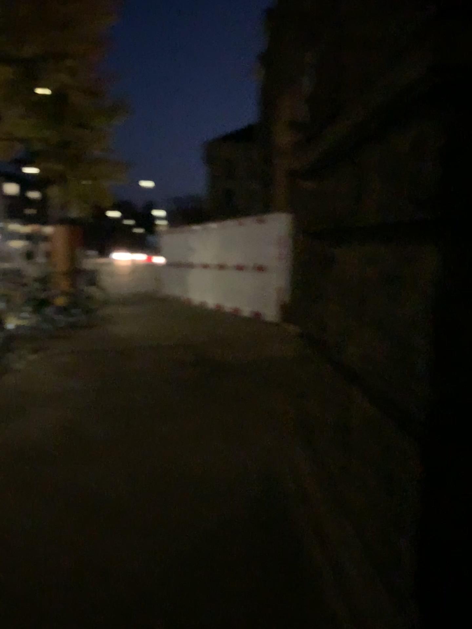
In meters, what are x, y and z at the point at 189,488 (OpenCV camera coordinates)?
(-0.26, 1.03, 3.01)

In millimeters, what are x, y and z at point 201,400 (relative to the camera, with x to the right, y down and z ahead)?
(-307, 854, 4883)

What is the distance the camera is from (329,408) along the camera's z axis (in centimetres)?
238

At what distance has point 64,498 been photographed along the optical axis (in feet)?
9.48

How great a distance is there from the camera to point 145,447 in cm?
366

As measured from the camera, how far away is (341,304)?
216cm

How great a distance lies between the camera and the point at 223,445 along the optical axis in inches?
147

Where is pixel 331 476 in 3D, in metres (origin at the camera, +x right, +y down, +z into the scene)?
(0.43, 0.74, 2.33)

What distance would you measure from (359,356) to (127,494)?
5.59 feet

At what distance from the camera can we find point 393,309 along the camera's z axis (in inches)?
61.5

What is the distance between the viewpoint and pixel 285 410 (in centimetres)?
453

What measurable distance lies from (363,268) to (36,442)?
9.43 ft

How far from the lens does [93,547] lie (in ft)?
7.87

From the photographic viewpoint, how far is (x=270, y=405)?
4727 millimetres
